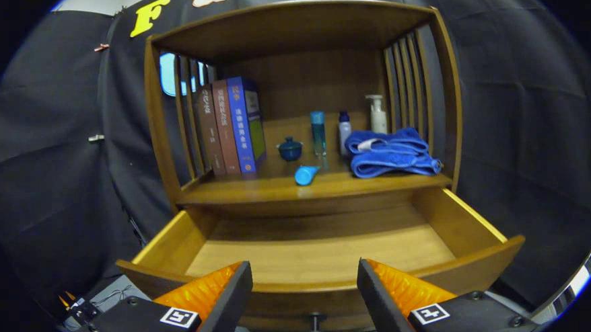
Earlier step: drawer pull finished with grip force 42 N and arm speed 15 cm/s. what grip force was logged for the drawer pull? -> 42 N
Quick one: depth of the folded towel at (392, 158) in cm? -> 37.6
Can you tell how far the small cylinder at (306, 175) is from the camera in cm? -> 41.6
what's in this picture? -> A wrist-camera view of a wooden shelf unit holding books, a small dark blue lidded pot, some bottles and a blue towel, with an open empty drawer below and two orange-padded gripper fingers in front.
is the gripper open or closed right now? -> The gripper is open.
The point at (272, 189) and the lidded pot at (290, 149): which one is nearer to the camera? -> point at (272, 189)
